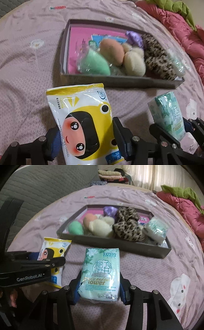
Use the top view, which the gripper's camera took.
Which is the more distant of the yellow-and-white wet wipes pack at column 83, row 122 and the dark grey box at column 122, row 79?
dark grey box

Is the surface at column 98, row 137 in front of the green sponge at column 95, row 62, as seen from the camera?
Yes

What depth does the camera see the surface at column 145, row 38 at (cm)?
18.5

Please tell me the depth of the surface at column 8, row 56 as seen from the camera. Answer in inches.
5.8

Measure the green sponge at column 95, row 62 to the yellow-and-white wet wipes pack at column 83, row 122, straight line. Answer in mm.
87

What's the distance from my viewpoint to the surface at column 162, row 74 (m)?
0.155

